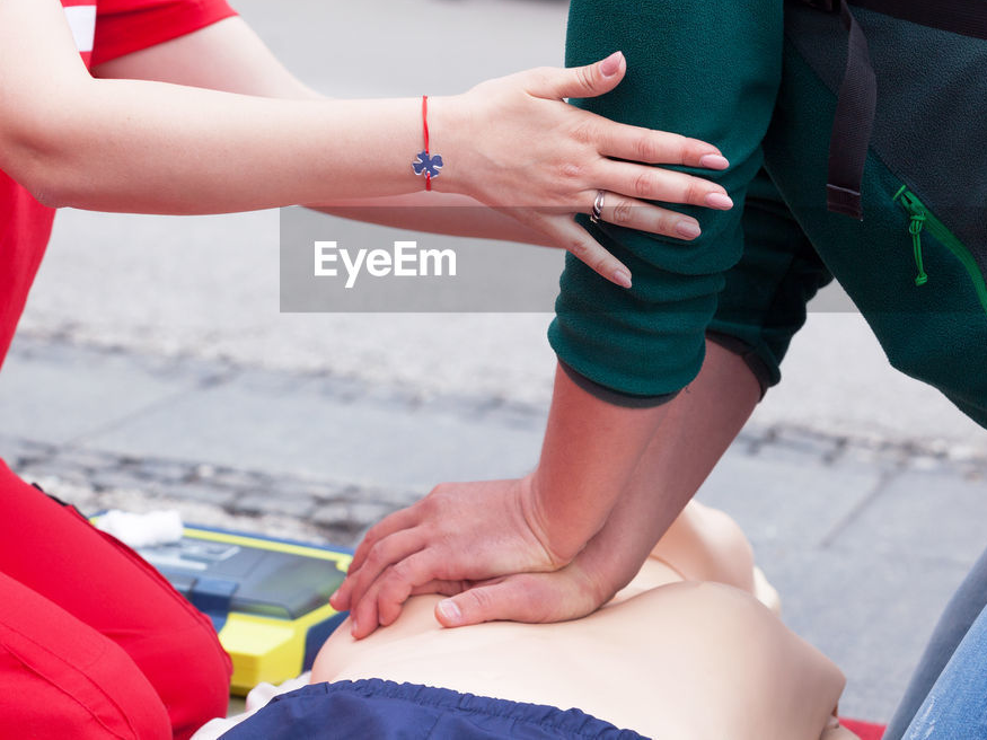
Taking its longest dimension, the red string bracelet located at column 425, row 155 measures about 0.05 metres.
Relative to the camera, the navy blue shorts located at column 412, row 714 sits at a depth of 1.27 metres.
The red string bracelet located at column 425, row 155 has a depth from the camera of 1.33 metres.
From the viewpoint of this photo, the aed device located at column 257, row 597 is 1.80 metres away.
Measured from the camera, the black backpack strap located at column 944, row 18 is 1.30 metres away.
